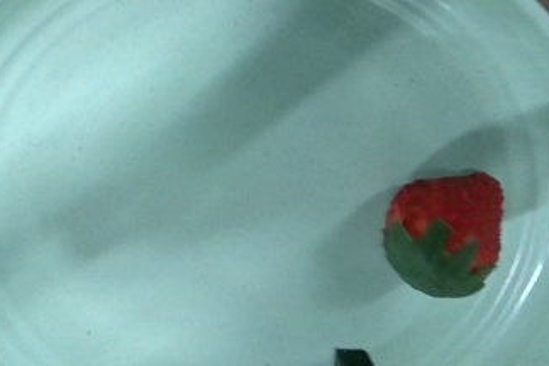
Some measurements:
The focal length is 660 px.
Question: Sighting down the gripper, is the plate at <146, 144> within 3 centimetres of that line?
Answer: No.

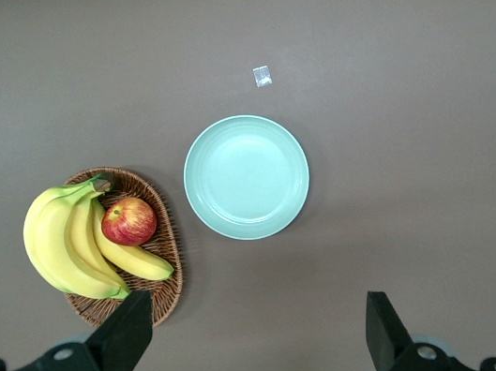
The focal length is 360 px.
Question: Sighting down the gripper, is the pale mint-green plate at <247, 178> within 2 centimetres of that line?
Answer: No.

